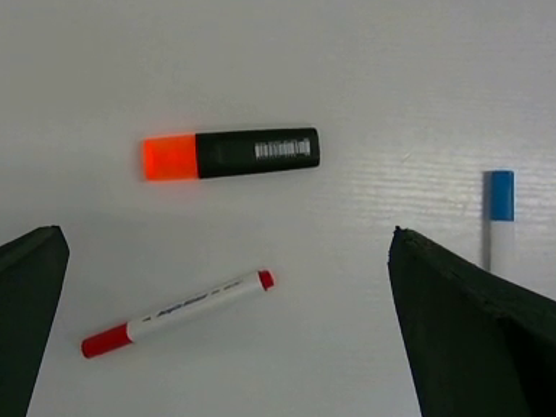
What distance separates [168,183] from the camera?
1.132ft

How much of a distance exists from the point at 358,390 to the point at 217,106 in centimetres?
19.1

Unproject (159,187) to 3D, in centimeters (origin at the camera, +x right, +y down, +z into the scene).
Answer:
(-7.3, -1.3, 34.5)

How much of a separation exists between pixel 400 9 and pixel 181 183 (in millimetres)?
172

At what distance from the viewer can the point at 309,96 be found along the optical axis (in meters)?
0.35

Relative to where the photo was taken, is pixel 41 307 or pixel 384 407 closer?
pixel 41 307

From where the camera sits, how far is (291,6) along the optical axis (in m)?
0.34

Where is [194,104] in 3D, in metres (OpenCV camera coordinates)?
(-0.051, -0.064, 0.345)

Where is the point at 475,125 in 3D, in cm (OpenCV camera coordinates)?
(12.0, -5.1, 34.8)

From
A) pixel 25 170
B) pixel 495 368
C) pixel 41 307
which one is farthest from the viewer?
pixel 25 170

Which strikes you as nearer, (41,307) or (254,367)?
(41,307)

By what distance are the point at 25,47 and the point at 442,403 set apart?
328 millimetres

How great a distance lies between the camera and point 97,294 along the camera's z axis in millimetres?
346

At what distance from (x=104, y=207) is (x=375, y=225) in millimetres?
166

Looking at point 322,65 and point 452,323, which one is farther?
point 322,65

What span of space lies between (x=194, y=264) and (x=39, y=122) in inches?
5.16

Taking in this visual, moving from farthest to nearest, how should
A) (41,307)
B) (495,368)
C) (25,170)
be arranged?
(25,170), (41,307), (495,368)

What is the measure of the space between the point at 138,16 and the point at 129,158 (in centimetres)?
8.9

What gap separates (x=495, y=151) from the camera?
34.8 centimetres

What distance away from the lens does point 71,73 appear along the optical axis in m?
0.34

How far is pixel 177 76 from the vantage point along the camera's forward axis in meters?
0.34

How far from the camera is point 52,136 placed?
1.127 ft

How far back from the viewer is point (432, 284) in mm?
118
